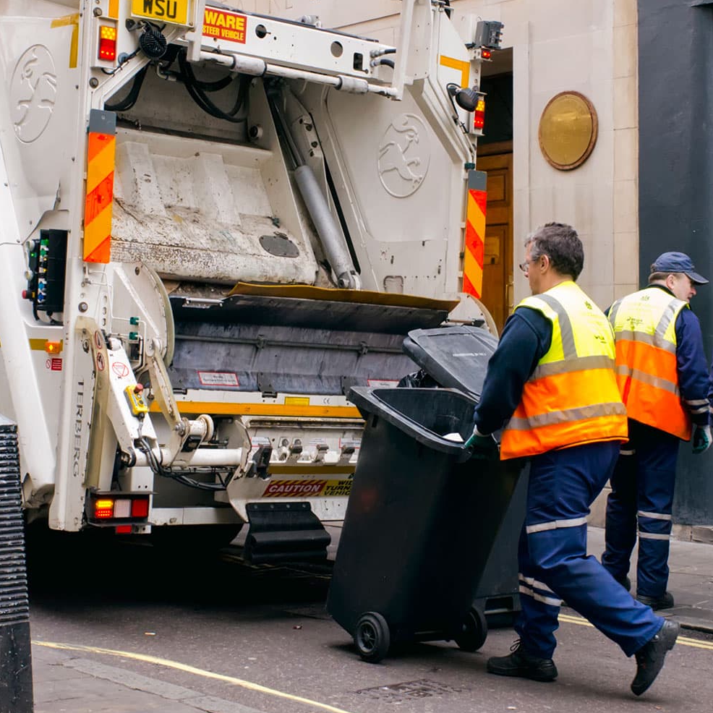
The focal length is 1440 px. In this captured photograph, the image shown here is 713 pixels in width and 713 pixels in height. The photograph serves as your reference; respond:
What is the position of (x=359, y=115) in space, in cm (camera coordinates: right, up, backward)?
(1, 132, -793)

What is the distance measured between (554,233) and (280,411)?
1756mm

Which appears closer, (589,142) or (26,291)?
(26,291)

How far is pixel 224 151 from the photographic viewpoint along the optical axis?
26.0ft

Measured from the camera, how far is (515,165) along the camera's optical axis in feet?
35.1

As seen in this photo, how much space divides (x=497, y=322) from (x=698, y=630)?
5.01m

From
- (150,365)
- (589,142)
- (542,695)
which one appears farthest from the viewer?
(589,142)

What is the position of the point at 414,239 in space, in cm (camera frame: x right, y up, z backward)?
(32, 64, -787)

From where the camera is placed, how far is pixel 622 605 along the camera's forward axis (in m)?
5.19

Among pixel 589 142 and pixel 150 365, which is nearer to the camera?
pixel 150 365

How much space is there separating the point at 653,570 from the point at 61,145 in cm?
341

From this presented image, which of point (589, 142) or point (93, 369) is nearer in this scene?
point (93, 369)

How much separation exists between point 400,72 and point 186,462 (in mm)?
2477

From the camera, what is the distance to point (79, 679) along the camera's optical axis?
17.3 feet

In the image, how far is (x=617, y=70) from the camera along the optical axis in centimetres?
996

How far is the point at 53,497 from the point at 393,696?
79.7 inches

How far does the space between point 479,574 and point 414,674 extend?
1.57 ft

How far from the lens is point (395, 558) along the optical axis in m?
5.69

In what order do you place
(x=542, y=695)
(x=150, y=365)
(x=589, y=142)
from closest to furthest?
1. (x=542, y=695)
2. (x=150, y=365)
3. (x=589, y=142)

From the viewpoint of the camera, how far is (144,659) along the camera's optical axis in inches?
232

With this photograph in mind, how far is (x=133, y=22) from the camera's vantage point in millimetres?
6389

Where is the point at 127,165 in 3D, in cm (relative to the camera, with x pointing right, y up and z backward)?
(-118, 99, -752)

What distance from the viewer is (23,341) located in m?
6.60
